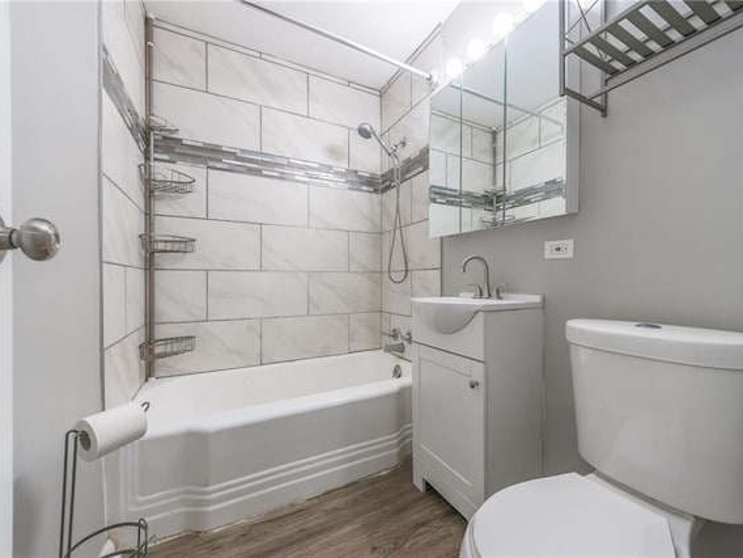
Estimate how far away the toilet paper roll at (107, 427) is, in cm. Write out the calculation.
Edge pixels: (77, 443), (147, 417)
Real size: about 18.0 cm
Size in the image = sqrt((147 - 77)^2 + (443 - 417)^2) = 75 px
Focal length: about 330 px
Depth = focal length * real size / size in the image = 330 * 18.0 / 75 = 79.2 cm
